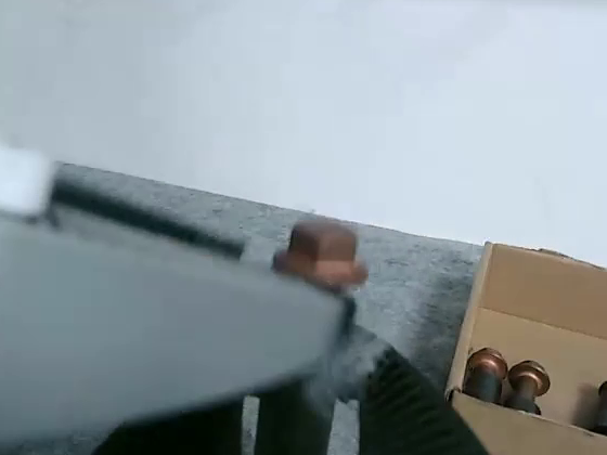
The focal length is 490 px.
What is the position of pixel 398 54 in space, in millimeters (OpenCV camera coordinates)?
(79, -145, 409)

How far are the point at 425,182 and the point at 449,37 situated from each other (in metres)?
0.12

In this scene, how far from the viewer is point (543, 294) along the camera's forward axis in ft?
0.98

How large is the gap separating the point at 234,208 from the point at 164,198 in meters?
0.07

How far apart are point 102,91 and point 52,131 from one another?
0.09 metres

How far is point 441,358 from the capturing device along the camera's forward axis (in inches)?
11.07

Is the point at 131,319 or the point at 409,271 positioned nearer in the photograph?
the point at 131,319

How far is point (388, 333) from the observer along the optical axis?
30.3cm

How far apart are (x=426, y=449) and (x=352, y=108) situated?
0.39 meters

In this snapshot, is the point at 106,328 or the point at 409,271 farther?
the point at 409,271

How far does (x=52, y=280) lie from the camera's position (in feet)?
0.20

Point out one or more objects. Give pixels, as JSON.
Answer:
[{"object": "sleeved bolt", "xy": [319, 254]}]

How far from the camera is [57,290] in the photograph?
63mm

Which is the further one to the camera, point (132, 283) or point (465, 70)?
point (465, 70)

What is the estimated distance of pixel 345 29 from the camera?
419mm

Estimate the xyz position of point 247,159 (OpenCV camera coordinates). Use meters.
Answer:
(-0.056, -0.068, 0.494)

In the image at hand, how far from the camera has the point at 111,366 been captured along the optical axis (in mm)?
71

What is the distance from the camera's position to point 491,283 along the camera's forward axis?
1.032 feet
